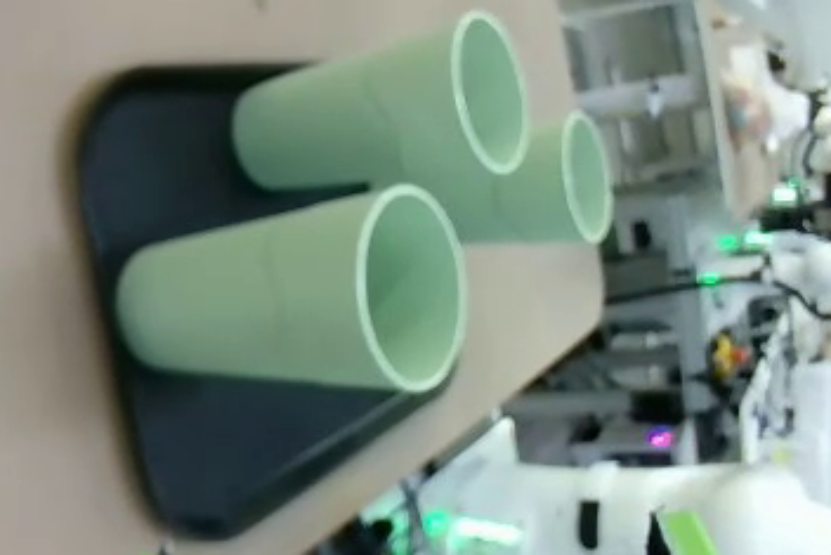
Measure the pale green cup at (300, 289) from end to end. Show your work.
Physical span ≈ 17.2 cm
Edge pixels: (119, 289), (466, 289)
Span in pixels = 466 - 119 = 347 px
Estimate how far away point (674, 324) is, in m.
2.186
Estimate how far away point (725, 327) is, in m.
2.232
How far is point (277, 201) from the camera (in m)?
0.544
